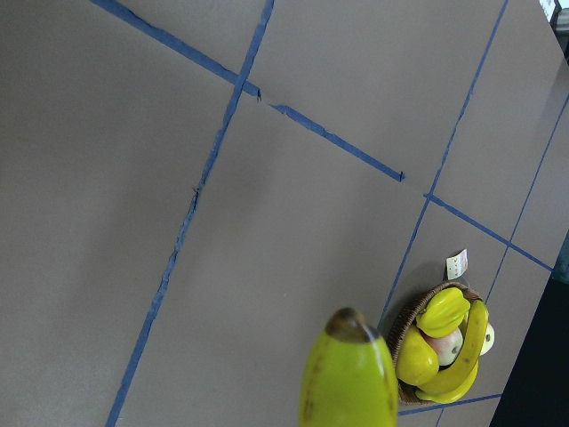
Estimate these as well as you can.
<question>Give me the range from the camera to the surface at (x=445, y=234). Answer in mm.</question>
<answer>The depth is 726 millimetres.</answer>
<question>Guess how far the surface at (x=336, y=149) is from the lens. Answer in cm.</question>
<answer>Looks like 49.5 centimetres.</answer>
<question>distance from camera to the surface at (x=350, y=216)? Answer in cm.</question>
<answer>It's 54.5 centimetres away.</answer>
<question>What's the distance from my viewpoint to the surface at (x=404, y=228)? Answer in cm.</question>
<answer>It's roughly 63.4 centimetres from the lens.</answer>
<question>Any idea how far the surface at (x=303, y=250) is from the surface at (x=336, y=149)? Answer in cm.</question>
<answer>Roughly 12.9 centimetres.</answer>
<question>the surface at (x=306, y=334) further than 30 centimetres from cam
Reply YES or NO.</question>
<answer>YES</answer>
